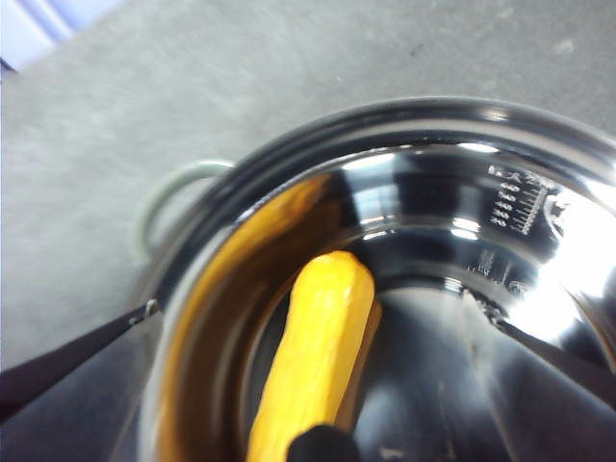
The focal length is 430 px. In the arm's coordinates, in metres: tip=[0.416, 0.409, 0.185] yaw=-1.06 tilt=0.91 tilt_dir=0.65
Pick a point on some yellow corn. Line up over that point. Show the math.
Yellow corn: at (322, 347)
Going straight down, the gripper lands at: (346, 376)
Error right in the image ≈ -0.010 m
Error up in the image ≈ 0.011 m
Image right, in the arm's axes = (cos(yaw), sin(yaw)) = (cos(-1.06), sin(-1.06)) = (0.489, -0.872)
Image up, in the arm's axes = (-sin(yaw), cos(yaw)) = (0.872, 0.489)
Move = error right × image right + error up × image up = -0.010 × (0.489, -0.872) + 0.011 × (0.872, 0.489) = (0.005, 0.014) m
Goal = tip + move = (0.416, 0.409) + (0.005, 0.014) = (0.421, 0.423) m
Length of the move = √(0.005² + 0.014²) = 0.015 m
Lined up before the move (within 0.02 m)? 0.015 < 0.02, so yes
